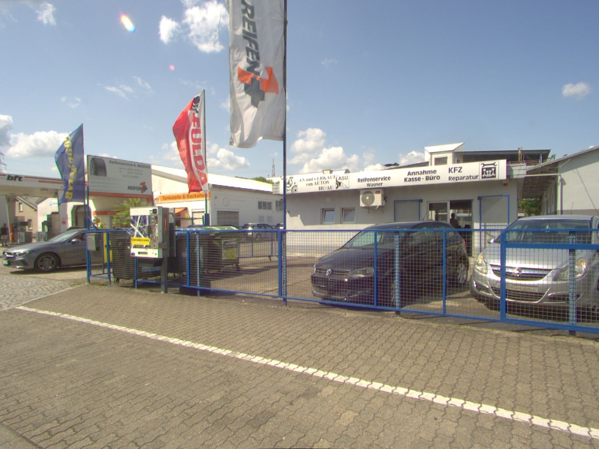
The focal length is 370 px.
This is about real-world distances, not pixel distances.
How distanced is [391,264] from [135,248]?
5.47 metres

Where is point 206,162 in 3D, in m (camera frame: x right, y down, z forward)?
(-3.31, -2.13, 13.15)

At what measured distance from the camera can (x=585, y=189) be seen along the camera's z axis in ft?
88.9

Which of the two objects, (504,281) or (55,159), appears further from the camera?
(55,159)

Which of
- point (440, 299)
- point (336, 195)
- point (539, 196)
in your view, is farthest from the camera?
point (539, 196)

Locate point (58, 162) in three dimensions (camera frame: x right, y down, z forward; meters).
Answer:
(-10.92, -2.70, 16.67)

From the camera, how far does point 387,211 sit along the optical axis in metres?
14.9

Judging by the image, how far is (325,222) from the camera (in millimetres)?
16473

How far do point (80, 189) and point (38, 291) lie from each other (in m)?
10.2

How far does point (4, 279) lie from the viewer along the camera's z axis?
1017 cm

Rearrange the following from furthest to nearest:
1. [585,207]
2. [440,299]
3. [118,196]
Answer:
[585,207] → [118,196] → [440,299]

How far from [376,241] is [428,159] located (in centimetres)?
7585

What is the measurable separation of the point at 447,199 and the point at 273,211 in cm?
2515

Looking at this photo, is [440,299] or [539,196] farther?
[539,196]

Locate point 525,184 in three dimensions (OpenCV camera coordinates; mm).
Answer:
(8335, -1417, 13607)

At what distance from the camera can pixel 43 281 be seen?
381 inches

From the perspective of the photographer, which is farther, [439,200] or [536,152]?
[536,152]

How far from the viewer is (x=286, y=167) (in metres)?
6.34

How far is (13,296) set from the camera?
7.65 metres

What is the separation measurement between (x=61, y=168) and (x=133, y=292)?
1205 centimetres

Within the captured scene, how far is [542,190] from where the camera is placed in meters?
43.9

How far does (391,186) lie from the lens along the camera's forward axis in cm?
1412

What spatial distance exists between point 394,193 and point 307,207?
404 centimetres
